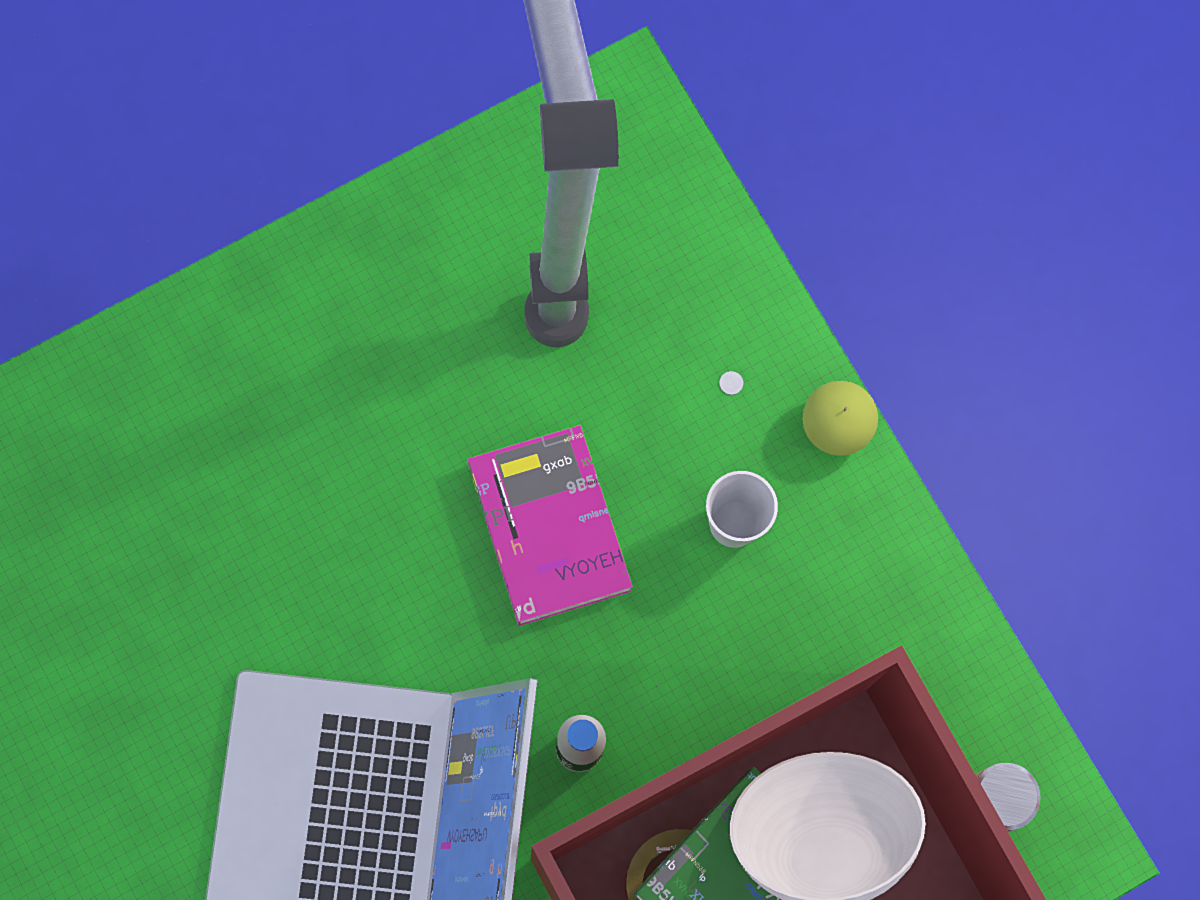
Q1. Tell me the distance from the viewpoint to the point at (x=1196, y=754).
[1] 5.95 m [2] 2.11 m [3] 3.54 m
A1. 3

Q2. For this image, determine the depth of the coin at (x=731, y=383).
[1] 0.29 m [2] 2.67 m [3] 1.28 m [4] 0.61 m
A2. 2

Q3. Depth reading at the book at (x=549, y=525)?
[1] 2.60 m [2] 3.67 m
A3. 1

